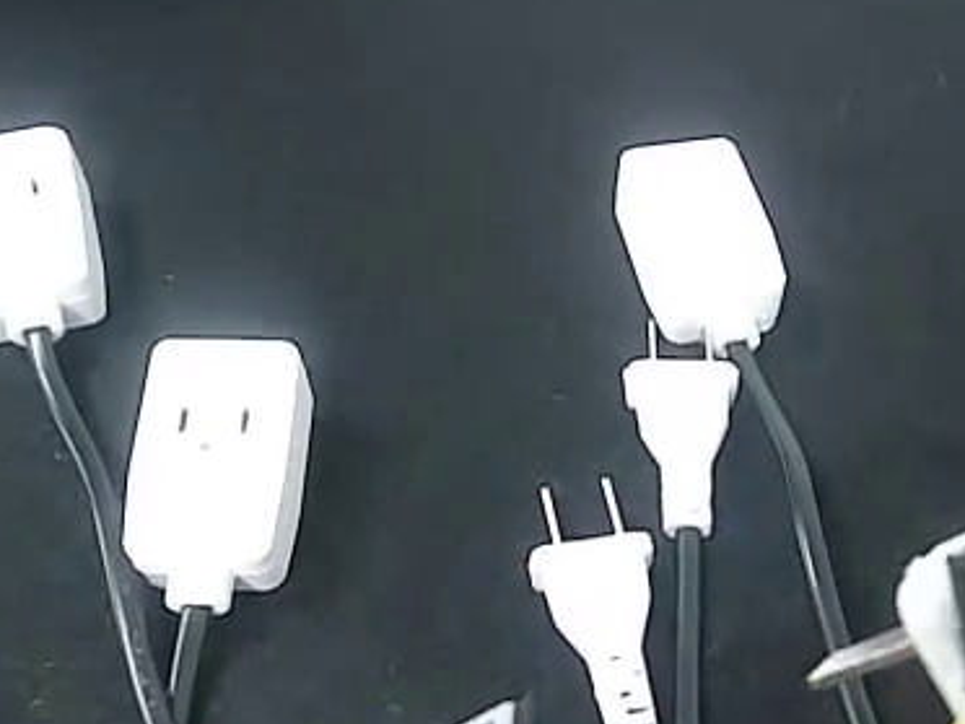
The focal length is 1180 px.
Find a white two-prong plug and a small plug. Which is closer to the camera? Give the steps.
White two-prong plug: pixel (680, 400), depth ~ 25.7 cm
Small plug: pixel (595, 577), depth ~ 22.9 cm
Comparison: 22.9 < 25.7
Closer to the camera: small plug
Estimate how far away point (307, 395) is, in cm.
25.0
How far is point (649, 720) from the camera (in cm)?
21.8
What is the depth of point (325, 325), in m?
0.278
